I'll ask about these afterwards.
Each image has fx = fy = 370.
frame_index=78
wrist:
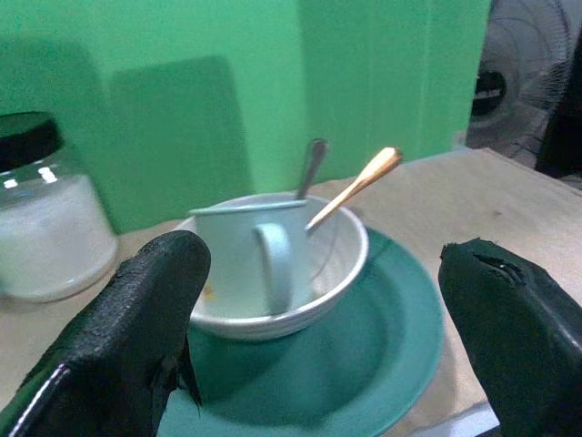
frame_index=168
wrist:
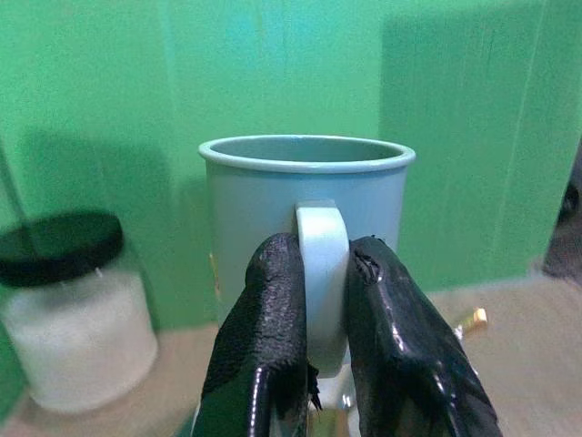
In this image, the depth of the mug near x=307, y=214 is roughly 9.5 cm.
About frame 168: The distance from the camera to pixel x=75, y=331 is 29.1 cm.
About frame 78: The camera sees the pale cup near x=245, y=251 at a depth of 21.2 cm.
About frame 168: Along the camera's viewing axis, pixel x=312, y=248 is 8.5 cm out.
